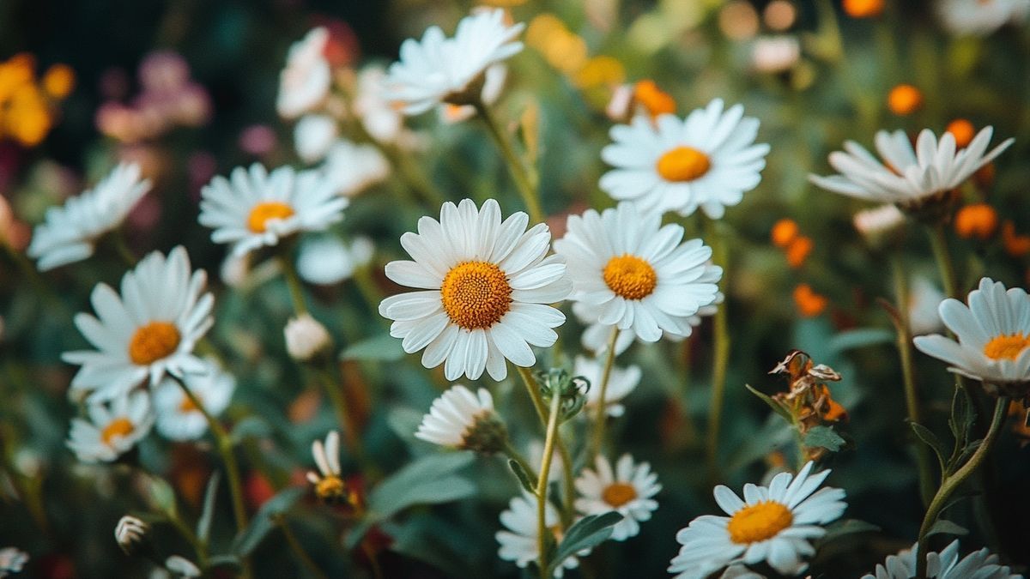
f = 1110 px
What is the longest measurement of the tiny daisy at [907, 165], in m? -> 0.05 metres
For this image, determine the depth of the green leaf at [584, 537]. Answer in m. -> 0.25 metres
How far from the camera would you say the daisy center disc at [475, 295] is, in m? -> 0.24 metres
